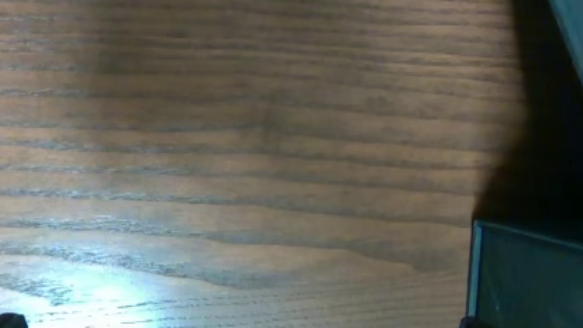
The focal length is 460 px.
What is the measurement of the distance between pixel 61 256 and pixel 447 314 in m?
0.177

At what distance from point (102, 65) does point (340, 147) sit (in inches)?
4.16

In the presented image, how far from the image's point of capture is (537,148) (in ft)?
0.756

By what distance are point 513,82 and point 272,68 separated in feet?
0.375

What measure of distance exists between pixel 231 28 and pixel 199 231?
0.086 metres

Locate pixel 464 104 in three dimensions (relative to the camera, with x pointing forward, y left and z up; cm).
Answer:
(21.9, -7.7, 2.7)

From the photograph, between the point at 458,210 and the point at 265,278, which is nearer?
the point at 265,278

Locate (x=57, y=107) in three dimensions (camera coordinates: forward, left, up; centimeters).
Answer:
(17.3, 9.3, 2.3)

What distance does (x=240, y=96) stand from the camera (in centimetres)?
19.2

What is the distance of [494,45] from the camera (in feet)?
0.727

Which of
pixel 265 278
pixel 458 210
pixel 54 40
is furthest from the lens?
pixel 458 210

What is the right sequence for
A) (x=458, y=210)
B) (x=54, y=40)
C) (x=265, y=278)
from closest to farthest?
(x=54, y=40), (x=265, y=278), (x=458, y=210)

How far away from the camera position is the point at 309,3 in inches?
7.78

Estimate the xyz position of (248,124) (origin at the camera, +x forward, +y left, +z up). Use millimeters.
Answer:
(194, 19, 17)

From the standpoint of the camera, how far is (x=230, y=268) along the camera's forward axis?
19.5cm

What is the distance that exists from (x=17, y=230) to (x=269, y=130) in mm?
111

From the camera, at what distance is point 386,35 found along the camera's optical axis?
0.681 ft

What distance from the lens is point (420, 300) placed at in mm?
220

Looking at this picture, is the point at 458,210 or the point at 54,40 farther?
the point at 458,210

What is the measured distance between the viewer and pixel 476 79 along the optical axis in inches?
8.67

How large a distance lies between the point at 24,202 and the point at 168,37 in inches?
3.47

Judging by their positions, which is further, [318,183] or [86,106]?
[318,183]

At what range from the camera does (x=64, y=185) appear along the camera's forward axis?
175mm
